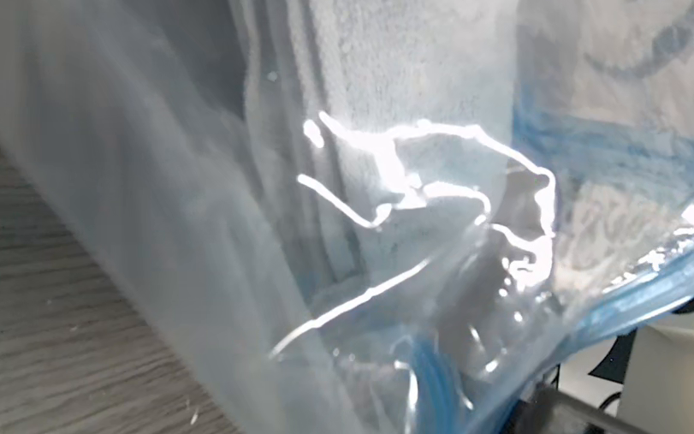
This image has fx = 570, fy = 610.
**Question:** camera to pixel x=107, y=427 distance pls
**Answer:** Estimated at 155 millimeters.

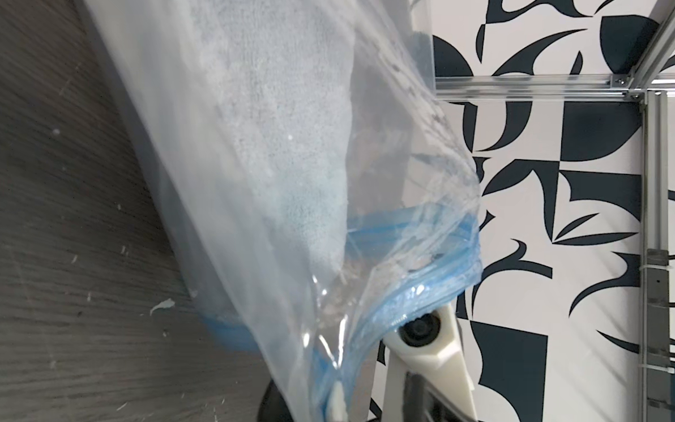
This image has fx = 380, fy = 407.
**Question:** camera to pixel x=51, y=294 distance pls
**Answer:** Estimated at 128 millimeters.

